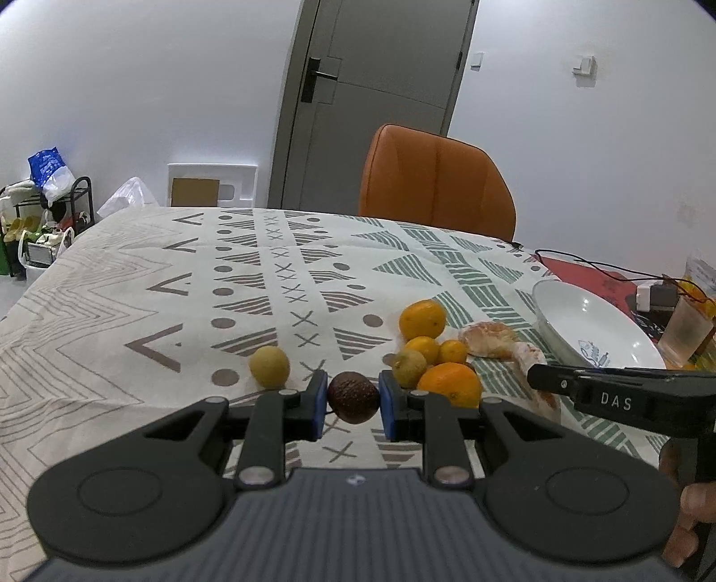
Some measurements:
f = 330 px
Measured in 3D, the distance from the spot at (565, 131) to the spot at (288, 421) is 50.0 inches.
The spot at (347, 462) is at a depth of 6.8 inches.
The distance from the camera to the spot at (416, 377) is 8.7 inches.
